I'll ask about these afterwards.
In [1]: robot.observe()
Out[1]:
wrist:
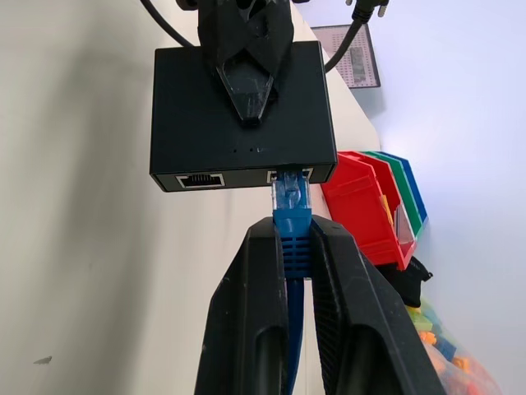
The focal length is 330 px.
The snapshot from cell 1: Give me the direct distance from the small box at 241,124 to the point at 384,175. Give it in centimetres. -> 48.8
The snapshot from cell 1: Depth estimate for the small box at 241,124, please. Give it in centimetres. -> 10.7
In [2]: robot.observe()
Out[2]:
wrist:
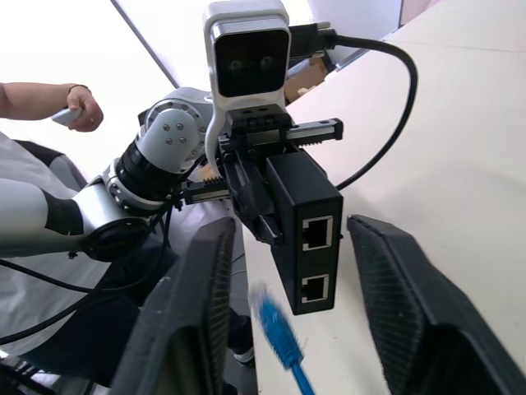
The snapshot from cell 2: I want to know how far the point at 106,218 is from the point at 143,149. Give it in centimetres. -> 8.3
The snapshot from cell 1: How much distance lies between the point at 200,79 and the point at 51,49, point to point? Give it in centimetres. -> 14.6
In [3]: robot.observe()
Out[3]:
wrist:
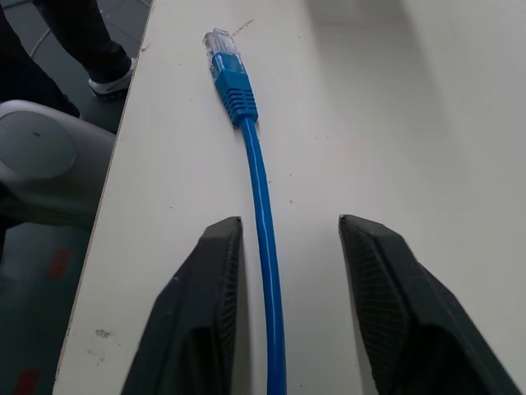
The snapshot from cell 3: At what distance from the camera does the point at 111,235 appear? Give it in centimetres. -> 10.6
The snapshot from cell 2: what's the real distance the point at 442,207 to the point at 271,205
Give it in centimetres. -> 20.2
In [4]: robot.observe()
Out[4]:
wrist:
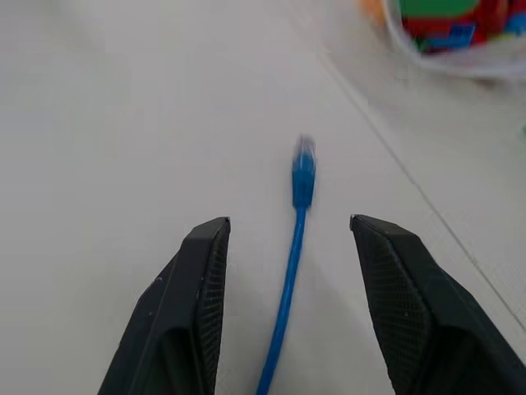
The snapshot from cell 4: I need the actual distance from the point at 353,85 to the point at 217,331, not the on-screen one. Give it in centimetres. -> 23.7
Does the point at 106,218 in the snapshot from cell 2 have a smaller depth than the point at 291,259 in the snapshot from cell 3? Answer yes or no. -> No.
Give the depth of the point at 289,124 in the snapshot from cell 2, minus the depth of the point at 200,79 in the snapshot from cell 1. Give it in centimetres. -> 6.2
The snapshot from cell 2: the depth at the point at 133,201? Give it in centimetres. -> 30.7
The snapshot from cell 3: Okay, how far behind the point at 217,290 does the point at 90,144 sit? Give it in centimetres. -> 23.1
